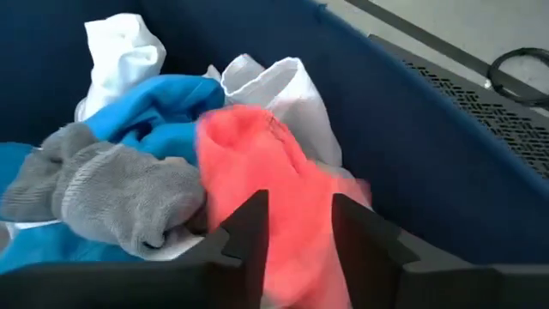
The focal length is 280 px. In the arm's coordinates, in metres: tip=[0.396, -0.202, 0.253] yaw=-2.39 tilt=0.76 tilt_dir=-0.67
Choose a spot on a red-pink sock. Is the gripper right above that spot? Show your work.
Red-pink sock: pixel (256, 179)
Going straight down, the gripper lands at: (304, 214)
Error right in the image ≈ -0.022 m
Error up in the image ≈ 0.016 m
Image right, in the arm's axes = (cos(yaw), sin(yaw)) = (cos(-2.39), sin(-2.39)) = (-0.731, -0.683)
Image up, in the arm's axes = (-sin(yaw), cos(yaw)) = (0.683, -0.731)
Move = error right · image right + error up · image up = -0.022 · (-0.731, -0.683) + 0.016 · (0.683, -0.731) = (0.027, 0.003) m
Target = tip + move = (0.396, -0.202) + (0.027, 0.003) = (0.423, -0.199) m
Distance to move = √(0.027² + 0.003²) = 0.027 m
Lined up (within 0.02 m)? 0.027 ≥ 0.02, so no
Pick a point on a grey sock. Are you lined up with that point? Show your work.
Grey sock: pixel (102, 197)
Going straight down, the gripper lands at: (304, 214)
Error right in the image ≈ -0.094 m
Error up in the image ≈ 0.007 m
Image right, in the arm's axes = (cos(yaw), sin(yaw)) = (cos(-2.39), sin(-2.39)) = (-0.731, -0.683)
Image up, in the arm's axes = (-sin(yaw), cos(yaw)) = (0.683, -0.731)
Move = error right · image right + error up · image up = -0.094 · (-0.731, -0.683) + 0.007 · (0.683, -0.731) = (0.073, 0.059) m
Target = tip + move = (0.396, -0.202) + (0.073, 0.059) = (0.469, -0.143) m
Distance to move = √(0.073² + 0.059²) = 0.094 m
Lined up (within 0.02 m)? 0.094 ≥ 0.02, so no
